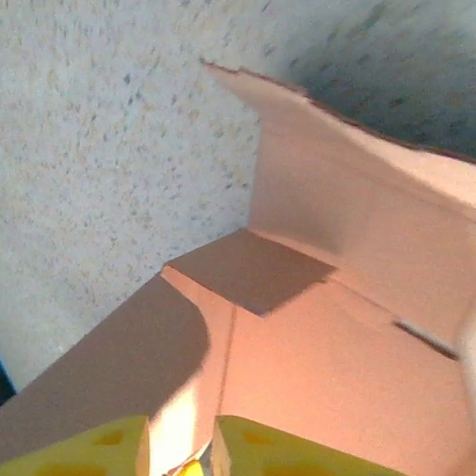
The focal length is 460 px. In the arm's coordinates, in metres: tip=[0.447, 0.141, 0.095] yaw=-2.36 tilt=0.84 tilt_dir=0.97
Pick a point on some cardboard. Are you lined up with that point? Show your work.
Cardboard: at (361, 322)
Going straight down, the gripper lands at: (383, 273)
Error right in the image ≈ -0.002 m
Error up in the image ≈ -0.022 m
Image right, in the arm's axes = (cos(yaw), sin(yaw)) = (cos(-2.36), sin(-2.36)) = (-0.710, -0.704)
Image up, in the arm's axes = (-sin(yaw), cos(yaw)) = (0.704, -0.710)
Move = error right × image right + error up × image up = -0.002 × (-0.710, -0.704) + (-0.022) × (0.704, -0.710) = (-0.014, 0.017) m
New position = tip + move = (0.447, 0.141) + (-0.014, 0.017) = (0.433, 0.158) m
Length of the move = √((-0.014)² + 0.017²) = 0.022 m
Lined up (within 0.02 m)? 0.022 ≥ 0.02, so no
